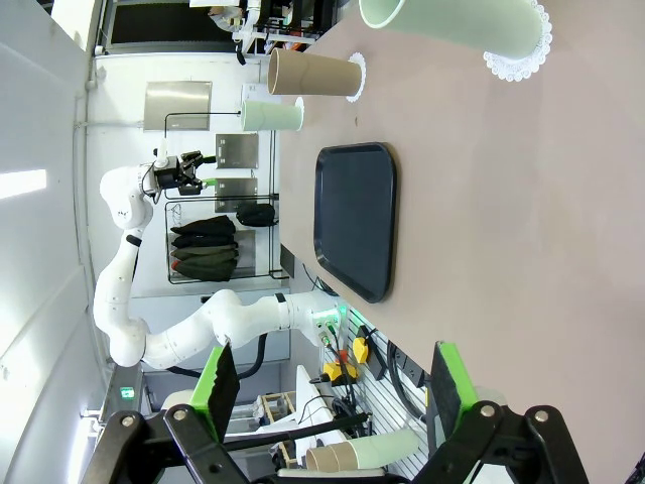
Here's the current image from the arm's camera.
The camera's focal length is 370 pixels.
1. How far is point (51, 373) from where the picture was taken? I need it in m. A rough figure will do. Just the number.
2.48
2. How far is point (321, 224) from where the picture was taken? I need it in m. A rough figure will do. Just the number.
0.84
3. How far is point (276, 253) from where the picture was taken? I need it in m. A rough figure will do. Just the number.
4.72
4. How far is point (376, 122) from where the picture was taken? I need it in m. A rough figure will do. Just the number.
0.57
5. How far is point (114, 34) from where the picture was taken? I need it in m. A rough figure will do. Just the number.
3.44
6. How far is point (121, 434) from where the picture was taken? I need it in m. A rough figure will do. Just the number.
0.09
